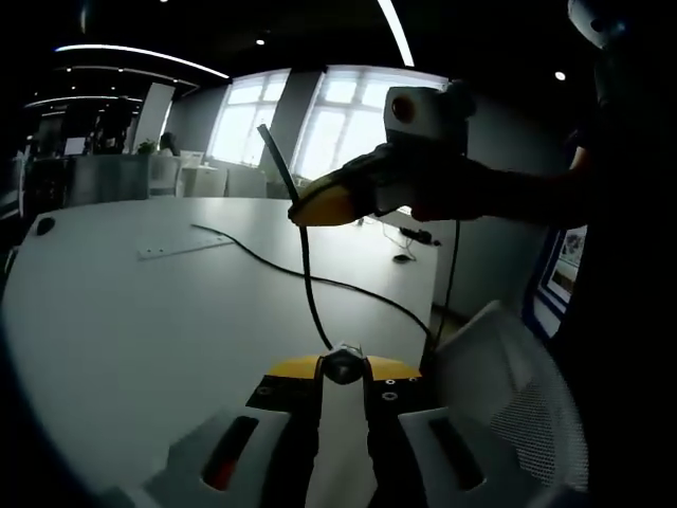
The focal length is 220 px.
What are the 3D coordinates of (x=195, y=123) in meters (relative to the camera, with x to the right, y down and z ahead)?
(-3.701, -3.331, 3.961)

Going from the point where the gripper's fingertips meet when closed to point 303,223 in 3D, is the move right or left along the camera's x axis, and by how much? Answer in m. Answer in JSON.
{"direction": "left", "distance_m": 0.035}

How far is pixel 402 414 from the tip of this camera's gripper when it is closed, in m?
0.061

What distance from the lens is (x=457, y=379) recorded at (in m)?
0.291

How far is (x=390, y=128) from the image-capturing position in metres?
0.191

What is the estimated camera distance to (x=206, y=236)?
58.9 cm

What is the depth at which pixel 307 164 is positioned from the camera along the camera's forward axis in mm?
2912

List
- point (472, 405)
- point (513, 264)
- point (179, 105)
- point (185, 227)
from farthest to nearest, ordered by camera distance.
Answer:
point (179, 105), point (513, 264), point (185, 227), point (472, 405)

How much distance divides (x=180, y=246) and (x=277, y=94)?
3785 millimetres

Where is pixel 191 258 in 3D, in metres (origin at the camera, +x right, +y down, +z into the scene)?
(-0.359, 0.006, 0.447)

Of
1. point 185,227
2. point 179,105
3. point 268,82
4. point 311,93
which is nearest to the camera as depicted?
point 185,227

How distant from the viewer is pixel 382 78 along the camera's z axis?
87.16 inches

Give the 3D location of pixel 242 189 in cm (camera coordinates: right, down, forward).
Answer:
(-86.5, -57.3, 174.0)

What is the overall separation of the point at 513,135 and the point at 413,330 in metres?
2.484

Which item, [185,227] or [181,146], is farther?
[181,146]

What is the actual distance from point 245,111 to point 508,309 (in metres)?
4.705

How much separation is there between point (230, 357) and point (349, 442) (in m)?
0.187

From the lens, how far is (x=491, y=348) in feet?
0.910

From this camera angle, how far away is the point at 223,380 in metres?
0.214

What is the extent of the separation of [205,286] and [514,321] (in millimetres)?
547

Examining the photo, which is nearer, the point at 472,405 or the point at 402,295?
the point at 472,405

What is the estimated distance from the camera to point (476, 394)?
0.233 meters

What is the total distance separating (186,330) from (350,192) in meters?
0.298

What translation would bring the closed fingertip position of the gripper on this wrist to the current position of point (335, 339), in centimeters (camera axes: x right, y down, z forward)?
(-1.6, 8.3, 25.1)

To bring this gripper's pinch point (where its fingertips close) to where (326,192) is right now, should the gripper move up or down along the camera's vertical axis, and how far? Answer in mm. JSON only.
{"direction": "up", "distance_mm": 108}

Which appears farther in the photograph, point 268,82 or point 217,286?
point 268,82

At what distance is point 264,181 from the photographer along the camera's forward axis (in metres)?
1.958
